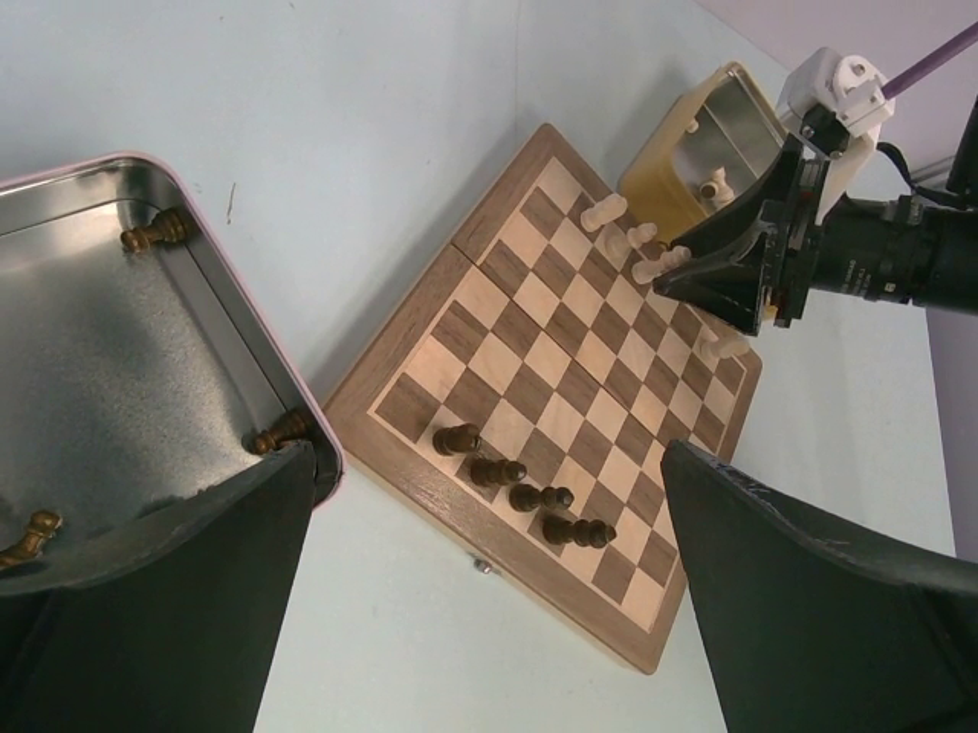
How much do the fingers need to go left or right to get in line with the board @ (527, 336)?
=> From here, 2.5 centimetres to the right.
